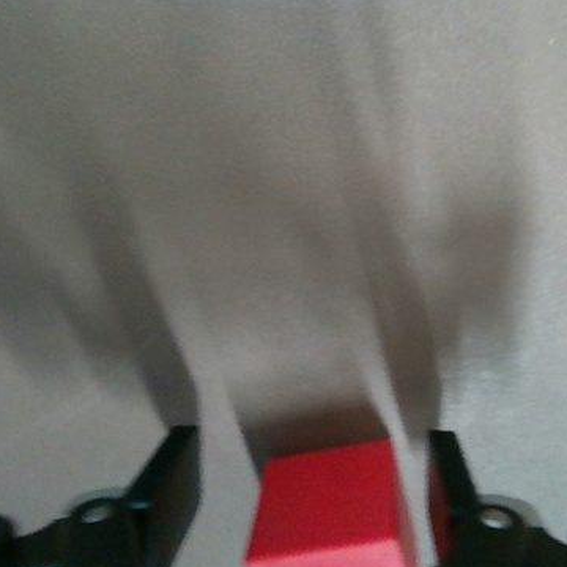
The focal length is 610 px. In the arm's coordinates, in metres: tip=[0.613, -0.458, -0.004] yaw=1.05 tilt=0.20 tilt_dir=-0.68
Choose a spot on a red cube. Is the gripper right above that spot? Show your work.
Red cube: at (333, 525)
Going straight down, the gripper lands at: (313, 484)
Offset right in the picture ≈ 0.007 m
Offset up in the picture ≈ 0.013 m, ignoring height (the point only appears below the landing spot because of the viewpoint)
Picture right, in the arm's axes = (cos(yaw), sin(yaw)) = (cos(1.05), sin(1.05)) = (0.498, 0.867)
Picture up, in the arm's axes = (-sin(yaw), cos(yaw)) = (-0.867, 0.498)
Move = offset right × picture right + offset up × picture up = 0.007 × (0.498, 0.867) + 0.013 × (-0.867, 0.498) = (-0.008, 0.013) m
Target = tip + move = (0.613, -0.458) + (-0.008, 0.013) = (0.605, -0.445) m
Length of the move = √((-0.008)² + 0.013²) = 0.015 m
Lined up (within 0.02 m)? 0.015 < 0.02, so yes
